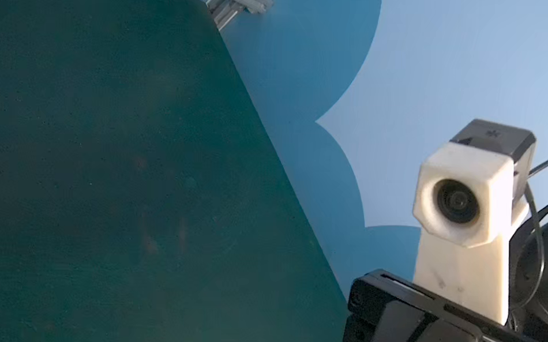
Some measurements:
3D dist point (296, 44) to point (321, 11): 6.8 centimeters
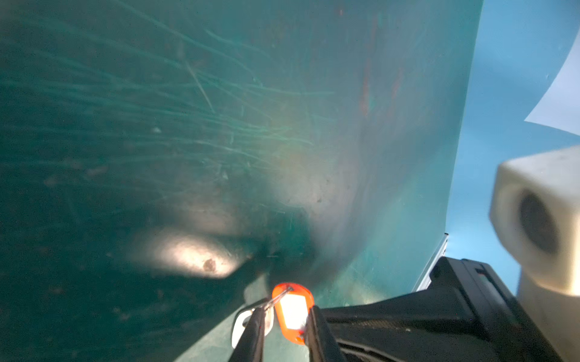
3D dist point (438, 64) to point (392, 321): 24.3 centimeters
